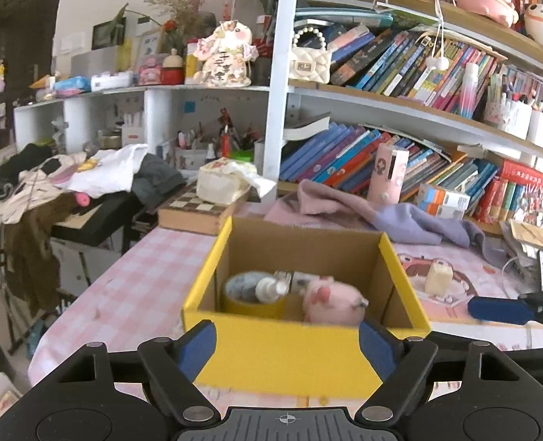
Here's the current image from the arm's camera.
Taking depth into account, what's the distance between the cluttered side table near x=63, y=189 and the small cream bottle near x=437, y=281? 88.7 cm
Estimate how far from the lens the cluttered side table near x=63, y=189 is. 66.7 cm
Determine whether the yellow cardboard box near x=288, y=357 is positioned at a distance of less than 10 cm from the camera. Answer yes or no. no
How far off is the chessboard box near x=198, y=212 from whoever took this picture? 61.3 cm
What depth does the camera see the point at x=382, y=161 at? 70.5 cm
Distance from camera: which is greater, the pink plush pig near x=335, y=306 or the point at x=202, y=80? the point at x=202, y=80
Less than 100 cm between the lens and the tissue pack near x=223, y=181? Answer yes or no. yes
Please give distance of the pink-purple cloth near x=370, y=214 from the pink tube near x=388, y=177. 12.1 cm
